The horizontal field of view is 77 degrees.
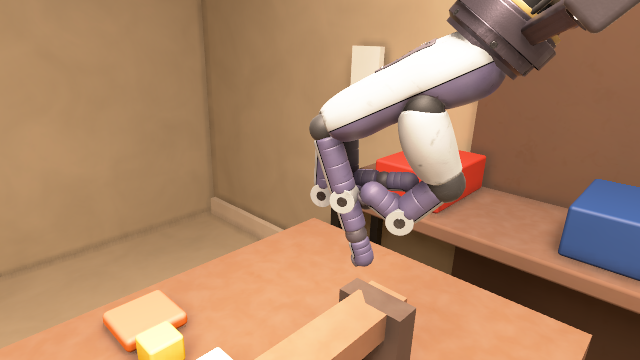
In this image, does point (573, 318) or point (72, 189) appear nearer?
point (573, 318)

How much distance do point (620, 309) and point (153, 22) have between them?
103.64 inches

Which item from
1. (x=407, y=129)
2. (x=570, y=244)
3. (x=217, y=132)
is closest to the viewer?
(x=407, y=129)

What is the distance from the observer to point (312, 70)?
2.058 metres

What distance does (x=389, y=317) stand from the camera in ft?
1.693

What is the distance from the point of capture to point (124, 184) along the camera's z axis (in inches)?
98.74

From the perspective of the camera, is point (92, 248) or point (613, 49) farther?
point (92, 248)

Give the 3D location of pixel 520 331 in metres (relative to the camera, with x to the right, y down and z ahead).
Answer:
(0.366, 0.276, 0.732)

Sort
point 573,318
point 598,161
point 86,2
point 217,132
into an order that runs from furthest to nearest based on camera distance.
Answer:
point 217,132 > point 86,2 > point 573,318 > point 598,161

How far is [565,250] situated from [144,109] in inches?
91.87

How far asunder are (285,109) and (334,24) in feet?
1.850

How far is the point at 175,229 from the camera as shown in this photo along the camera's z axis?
2720 millimetres

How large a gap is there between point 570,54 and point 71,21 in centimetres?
228.3

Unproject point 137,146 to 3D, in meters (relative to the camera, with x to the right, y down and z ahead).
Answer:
(-1.141, -0.209, 2.509)

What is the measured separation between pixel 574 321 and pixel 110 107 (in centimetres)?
248.5

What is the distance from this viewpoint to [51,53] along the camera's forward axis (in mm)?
2065

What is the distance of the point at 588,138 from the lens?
1260mm

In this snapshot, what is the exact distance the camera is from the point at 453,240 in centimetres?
117.1

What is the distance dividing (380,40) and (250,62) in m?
0.931

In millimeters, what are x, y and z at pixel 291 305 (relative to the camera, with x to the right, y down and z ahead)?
(-56, 246, 786)

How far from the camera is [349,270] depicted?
2.988ft

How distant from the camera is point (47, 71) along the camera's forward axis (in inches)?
81.55

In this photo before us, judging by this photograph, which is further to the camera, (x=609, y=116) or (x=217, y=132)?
(x=217, y=132)
